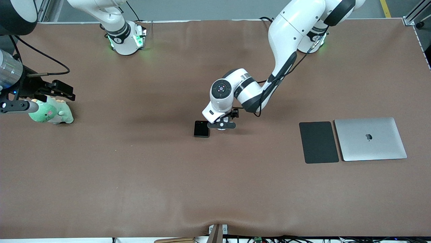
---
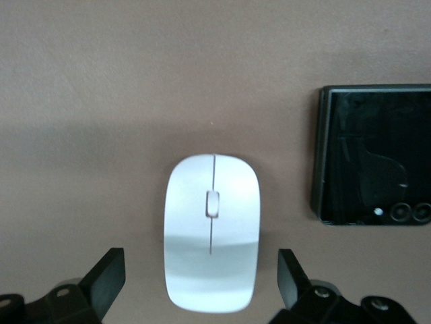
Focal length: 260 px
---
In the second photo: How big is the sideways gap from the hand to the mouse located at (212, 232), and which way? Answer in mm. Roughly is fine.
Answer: 7 millimeters right
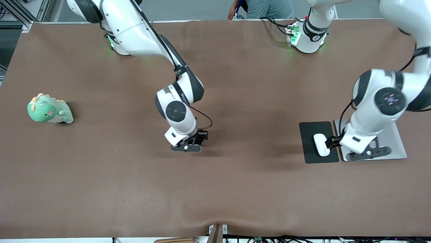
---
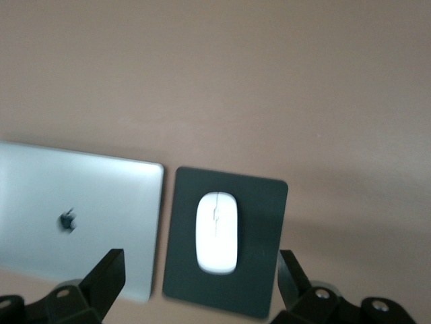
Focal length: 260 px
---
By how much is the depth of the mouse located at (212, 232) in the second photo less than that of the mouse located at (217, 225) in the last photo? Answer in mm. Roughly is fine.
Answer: 208 millimeters
